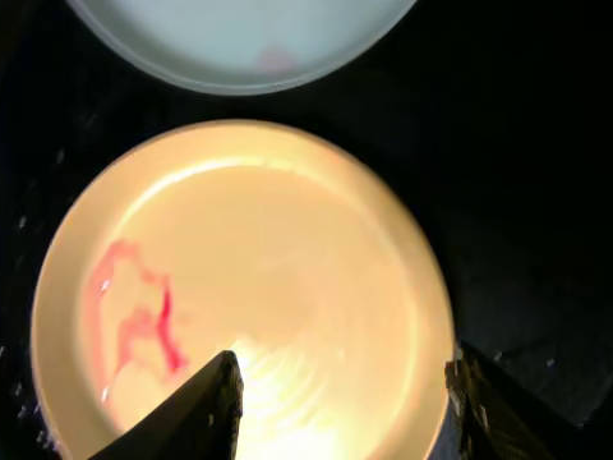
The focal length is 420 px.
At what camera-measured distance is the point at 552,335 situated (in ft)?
0.54

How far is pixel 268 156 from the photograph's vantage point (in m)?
0.19

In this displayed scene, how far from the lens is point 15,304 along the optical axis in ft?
0.71

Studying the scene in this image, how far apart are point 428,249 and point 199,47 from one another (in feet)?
0.45

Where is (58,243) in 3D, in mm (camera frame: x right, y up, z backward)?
(-111, -6, -192)

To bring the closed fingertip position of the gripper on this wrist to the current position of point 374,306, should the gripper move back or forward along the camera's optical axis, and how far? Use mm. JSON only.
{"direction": "forward", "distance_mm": 84}

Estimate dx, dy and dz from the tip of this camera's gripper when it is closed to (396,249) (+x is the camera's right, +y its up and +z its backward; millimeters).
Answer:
(32, 26, -81)

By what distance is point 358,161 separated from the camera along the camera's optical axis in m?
0.17

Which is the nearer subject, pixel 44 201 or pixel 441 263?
pixel 441 263

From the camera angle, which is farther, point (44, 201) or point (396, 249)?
point (44, 201)

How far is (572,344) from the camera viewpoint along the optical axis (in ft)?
0.54

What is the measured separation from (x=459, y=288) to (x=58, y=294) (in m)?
0.18

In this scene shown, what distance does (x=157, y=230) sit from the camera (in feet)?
0.65

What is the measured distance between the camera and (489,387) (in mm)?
69

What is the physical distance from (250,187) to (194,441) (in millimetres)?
133

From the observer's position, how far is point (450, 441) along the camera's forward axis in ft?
0.57

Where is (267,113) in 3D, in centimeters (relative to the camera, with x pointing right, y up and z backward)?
(-1.7, 5.3, -19.0)

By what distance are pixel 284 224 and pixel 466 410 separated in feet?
0.40

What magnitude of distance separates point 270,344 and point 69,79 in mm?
162

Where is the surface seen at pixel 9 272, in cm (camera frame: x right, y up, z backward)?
(-14.9, -2.2, -21.8)

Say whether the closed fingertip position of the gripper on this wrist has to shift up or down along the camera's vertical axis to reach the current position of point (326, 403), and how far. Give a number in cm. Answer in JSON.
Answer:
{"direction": "down", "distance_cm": 4.2}

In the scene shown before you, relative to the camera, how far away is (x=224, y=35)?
0.19 meters

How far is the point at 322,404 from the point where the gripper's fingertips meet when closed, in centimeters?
9.9

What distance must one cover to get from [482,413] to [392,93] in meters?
0.14
